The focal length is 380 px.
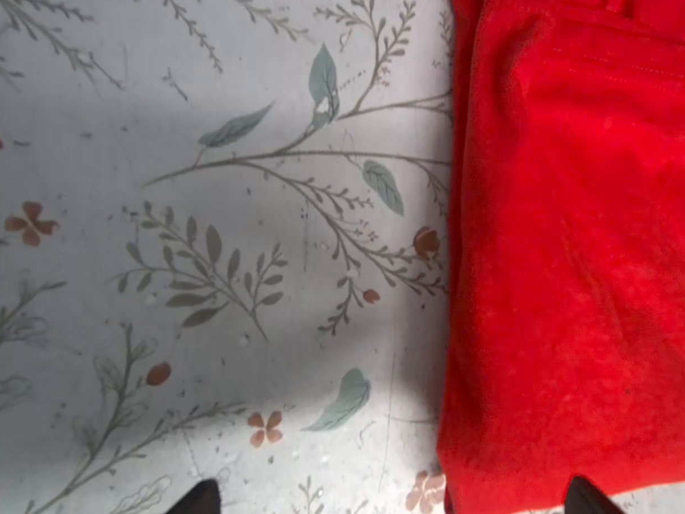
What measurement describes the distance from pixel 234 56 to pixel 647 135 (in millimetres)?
172

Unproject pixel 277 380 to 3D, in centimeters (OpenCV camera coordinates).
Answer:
(-2.2, 4.1, 13.6)

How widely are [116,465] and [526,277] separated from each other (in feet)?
0.48

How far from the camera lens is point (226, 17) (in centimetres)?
14.3

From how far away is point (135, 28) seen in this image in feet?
0.45

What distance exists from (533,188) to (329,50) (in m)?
0.09

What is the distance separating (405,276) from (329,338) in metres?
0.04

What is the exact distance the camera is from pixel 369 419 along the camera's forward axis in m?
0.14

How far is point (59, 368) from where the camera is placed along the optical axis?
0.13 metres

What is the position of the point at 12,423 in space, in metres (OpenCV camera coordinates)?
(-0.097, 0.047, 0.123)

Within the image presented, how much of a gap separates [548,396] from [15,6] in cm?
20.2

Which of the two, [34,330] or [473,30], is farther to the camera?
[473,30]

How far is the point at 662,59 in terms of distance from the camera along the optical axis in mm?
152

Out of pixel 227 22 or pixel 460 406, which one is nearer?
pixel 460 406

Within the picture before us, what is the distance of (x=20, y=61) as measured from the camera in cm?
13.1

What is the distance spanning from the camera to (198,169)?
0.14 metres

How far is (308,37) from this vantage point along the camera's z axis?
0.15 meters

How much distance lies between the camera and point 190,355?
0.433ft

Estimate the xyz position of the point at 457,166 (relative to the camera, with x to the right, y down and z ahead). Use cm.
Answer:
(4.8, -3.4, 15.1)

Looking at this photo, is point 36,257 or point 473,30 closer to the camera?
point 36,257

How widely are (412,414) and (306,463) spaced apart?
0.04 meters
